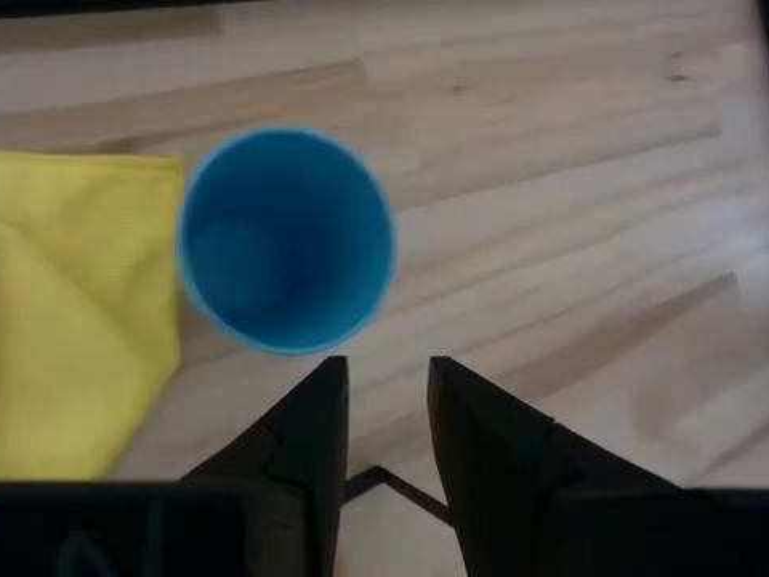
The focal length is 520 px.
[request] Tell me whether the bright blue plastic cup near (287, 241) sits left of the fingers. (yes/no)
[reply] yes
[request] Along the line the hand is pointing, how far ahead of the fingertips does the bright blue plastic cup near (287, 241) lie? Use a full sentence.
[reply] Moving straight along its axis, the tool tip reaches the level of the bright blue plastic cup near (287, 241) after 6.5 in.
